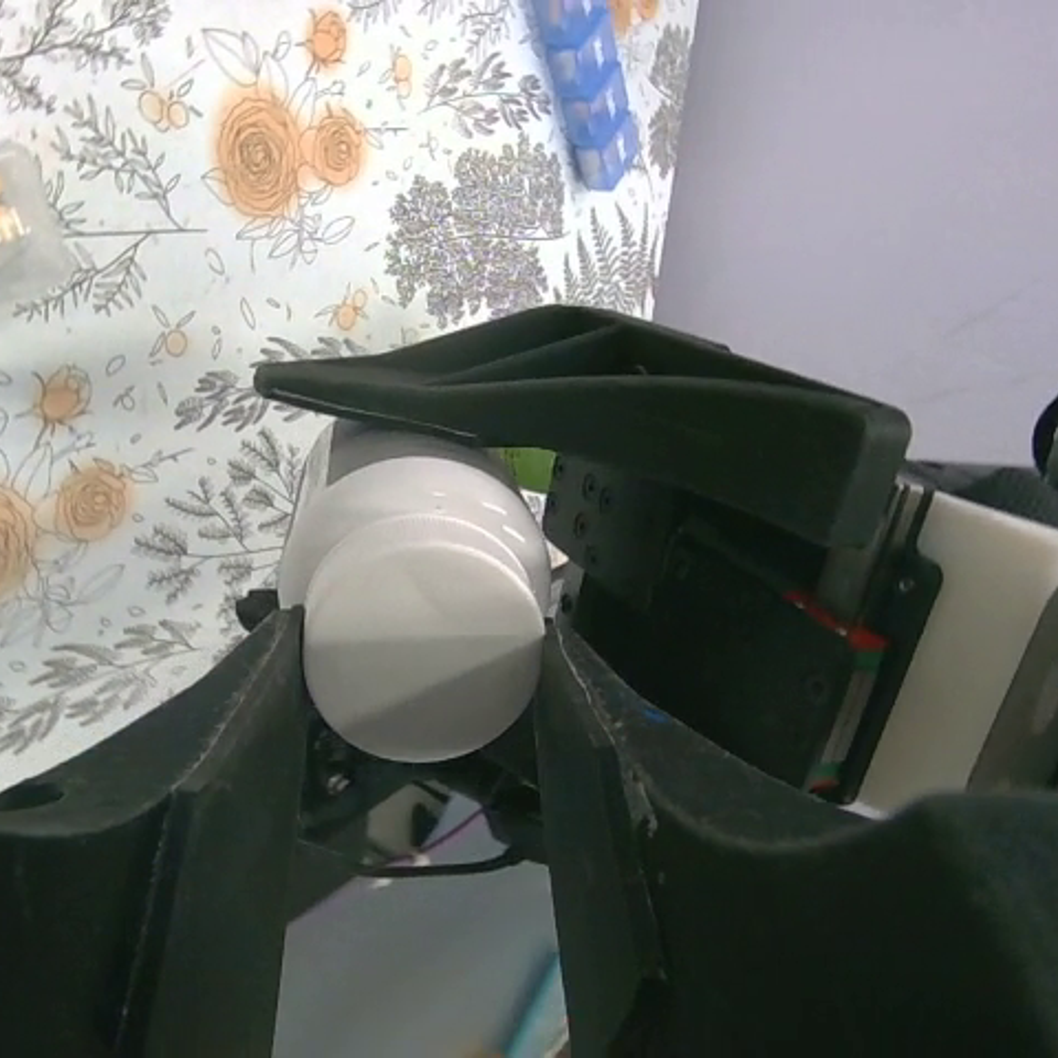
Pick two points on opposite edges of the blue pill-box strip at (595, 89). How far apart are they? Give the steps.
True size: about 3.9 cm
Endpoints: (553, 99), (624, 83)
Size in pixels = sqrt((624 - 553)^2 + (99 - 83)^2) = 73 px
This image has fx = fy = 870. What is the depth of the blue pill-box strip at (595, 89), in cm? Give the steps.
Distance from the camera = focal length * true size / size in pixels = 870 * 3.9 / 73 = 46.5 cm
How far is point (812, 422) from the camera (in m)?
0.13
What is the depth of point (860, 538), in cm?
13.2
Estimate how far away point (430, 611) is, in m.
0.13
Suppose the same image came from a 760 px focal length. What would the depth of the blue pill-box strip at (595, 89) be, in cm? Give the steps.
Distance from the camera = focal length * true size / size in pixels = 760 * 3.9 / 73 = 40.6 cm
